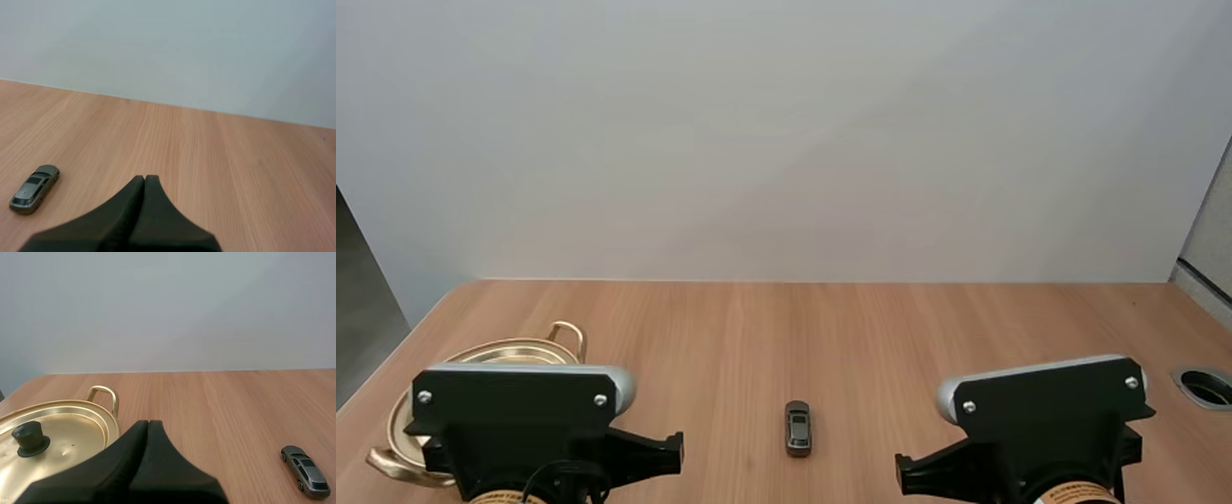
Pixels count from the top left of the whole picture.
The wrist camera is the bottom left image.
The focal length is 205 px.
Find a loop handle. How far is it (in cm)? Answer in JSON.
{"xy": [104, 396], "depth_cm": 41.4}
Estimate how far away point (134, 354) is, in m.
0.489
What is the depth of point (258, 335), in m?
0.464
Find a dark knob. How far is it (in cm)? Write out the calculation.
Position in the image: (30, 439)
Endpoints: (25, 423), (36, 454)
Apparent span = √((36 - 25)² + (454 - 423)²) = 33 px
Physical span ≈ 3.2 cm
Depth = focal length × physical span / apparent span = 205 × 3.2 / 33 = 19.9 cm
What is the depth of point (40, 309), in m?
0.435
